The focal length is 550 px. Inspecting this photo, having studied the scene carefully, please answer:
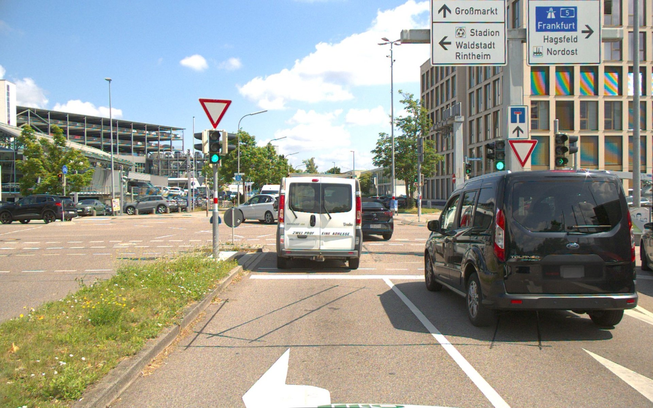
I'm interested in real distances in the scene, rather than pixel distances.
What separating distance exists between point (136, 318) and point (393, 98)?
4243 cm

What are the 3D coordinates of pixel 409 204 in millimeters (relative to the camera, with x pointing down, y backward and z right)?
(399, -58145, 8201)

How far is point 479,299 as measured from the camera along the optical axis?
679 cm

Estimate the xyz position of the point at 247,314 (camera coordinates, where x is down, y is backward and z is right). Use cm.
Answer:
(143, -724, -111)

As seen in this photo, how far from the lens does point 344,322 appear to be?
686cm

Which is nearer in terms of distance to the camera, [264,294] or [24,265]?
[264,294]

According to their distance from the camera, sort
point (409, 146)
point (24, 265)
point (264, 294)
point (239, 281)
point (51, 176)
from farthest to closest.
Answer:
point (409, 146)
point (51, 176)
point (24, 265)
point (239, 281)
point (264, 294)

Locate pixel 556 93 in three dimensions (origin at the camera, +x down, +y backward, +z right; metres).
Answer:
(-10.75, -57.82, 23.69)

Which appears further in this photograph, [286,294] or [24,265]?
[24,265]

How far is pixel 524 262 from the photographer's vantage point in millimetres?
5807

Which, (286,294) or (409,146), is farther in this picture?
(409,146)

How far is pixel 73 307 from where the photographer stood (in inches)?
269

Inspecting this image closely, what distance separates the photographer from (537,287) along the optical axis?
19.0ft

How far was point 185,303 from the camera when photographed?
7042 millimetres

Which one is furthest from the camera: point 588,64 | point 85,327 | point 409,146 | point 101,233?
point 409,146

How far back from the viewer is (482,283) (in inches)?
267

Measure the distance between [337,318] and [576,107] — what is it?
5795 centimetres

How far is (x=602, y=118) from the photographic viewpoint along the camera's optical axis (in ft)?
190

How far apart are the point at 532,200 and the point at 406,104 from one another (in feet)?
175

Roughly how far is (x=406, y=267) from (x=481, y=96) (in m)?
59.9

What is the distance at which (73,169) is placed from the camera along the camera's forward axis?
4326cm

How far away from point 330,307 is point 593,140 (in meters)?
58.0

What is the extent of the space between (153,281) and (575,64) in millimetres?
12392
